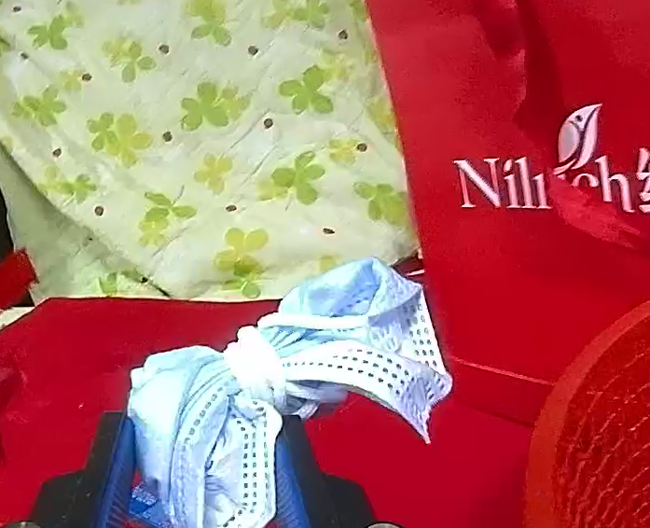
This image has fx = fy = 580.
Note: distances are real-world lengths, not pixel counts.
The distance separating the point at (46, 95) and the point at (591, 166) is roughly 1082 mm.
From the point at (132, 454) to the point at (269, 481) it is 29 mm.
As far as I can tell, the point at (46, 95) is 1053 mm from the camera.
The straight-line distance between the point at (564, 326) and the point at (45, 364) is 673 mm.
The depth of the point at (132, 454) is 110 mm.
